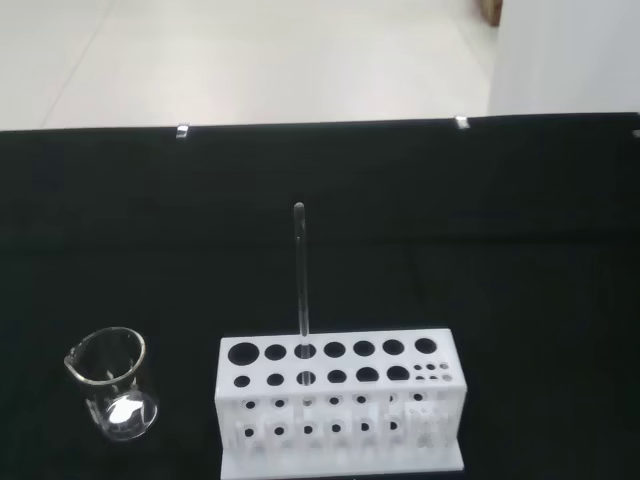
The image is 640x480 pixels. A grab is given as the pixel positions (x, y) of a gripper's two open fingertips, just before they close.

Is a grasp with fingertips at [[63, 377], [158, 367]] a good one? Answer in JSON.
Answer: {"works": true}

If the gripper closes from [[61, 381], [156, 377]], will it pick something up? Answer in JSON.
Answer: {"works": true}

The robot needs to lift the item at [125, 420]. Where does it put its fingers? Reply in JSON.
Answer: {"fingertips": [[63, 392], [158, 355]]}

